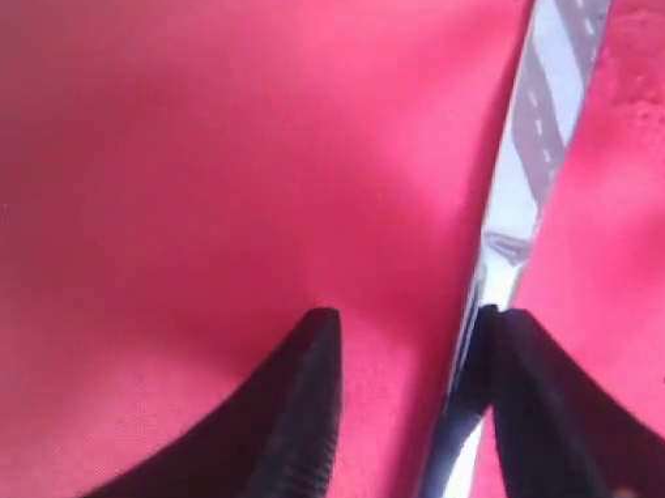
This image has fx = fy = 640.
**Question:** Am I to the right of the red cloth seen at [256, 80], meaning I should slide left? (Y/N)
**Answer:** Y

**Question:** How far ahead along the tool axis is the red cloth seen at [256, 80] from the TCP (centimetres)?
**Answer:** 2.9 centimetres

